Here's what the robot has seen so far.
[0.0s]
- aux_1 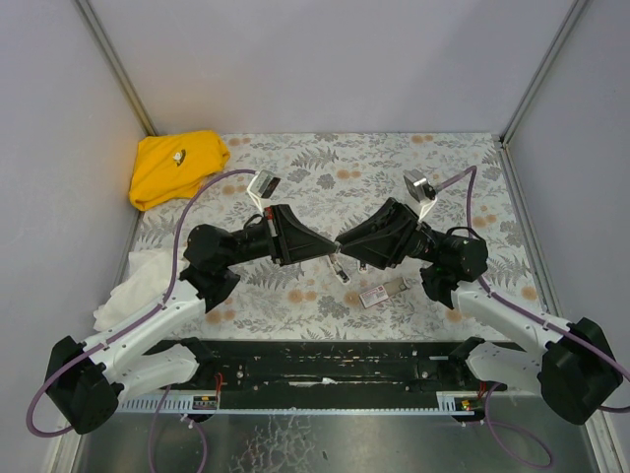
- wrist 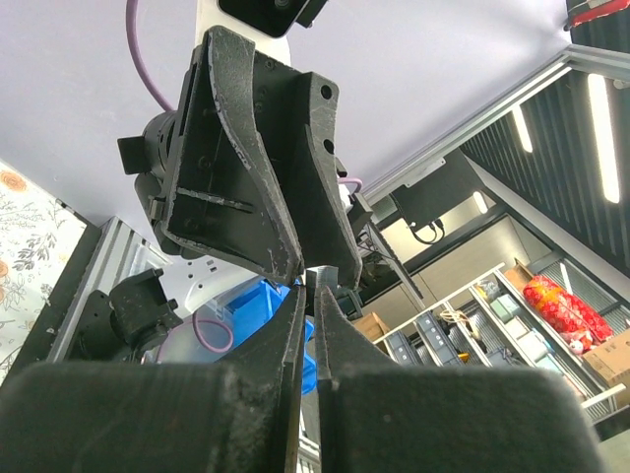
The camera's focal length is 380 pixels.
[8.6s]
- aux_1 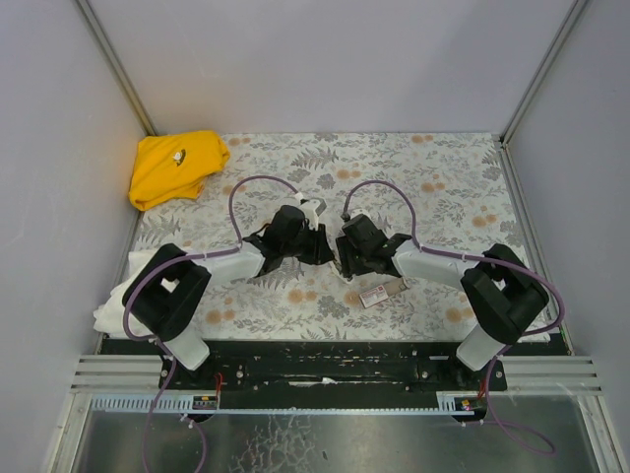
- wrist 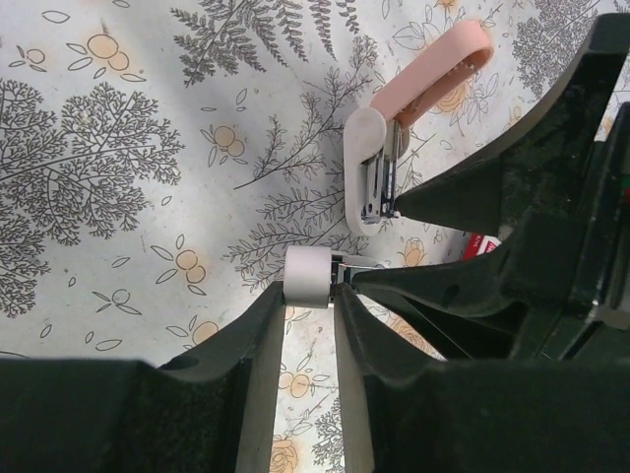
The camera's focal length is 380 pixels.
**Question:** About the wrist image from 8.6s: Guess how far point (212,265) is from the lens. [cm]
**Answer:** 18 cm

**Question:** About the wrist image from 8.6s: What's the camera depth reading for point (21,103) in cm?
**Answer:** 15 cm

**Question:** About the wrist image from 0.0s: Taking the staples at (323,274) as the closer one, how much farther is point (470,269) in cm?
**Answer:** 389 cm

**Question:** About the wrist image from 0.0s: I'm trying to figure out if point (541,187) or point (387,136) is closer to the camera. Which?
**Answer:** point (387,136)

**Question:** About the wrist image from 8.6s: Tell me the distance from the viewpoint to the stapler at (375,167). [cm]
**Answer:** 20 cm

